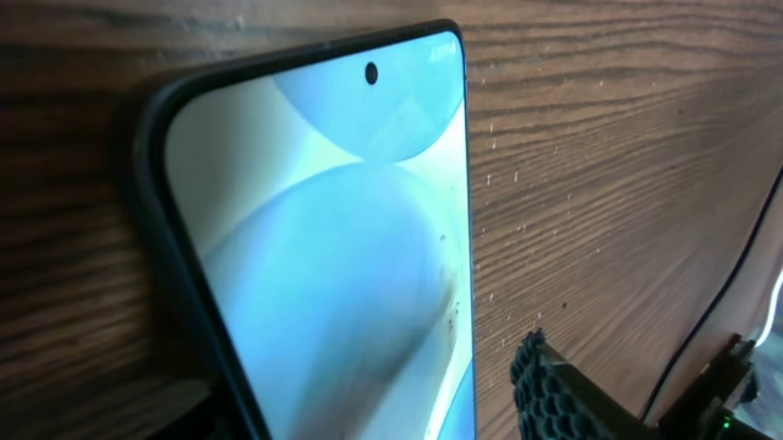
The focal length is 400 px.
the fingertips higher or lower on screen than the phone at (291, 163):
lower
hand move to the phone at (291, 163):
left 1.7 cm, then up 5.1 cm, then back 0.4 cm
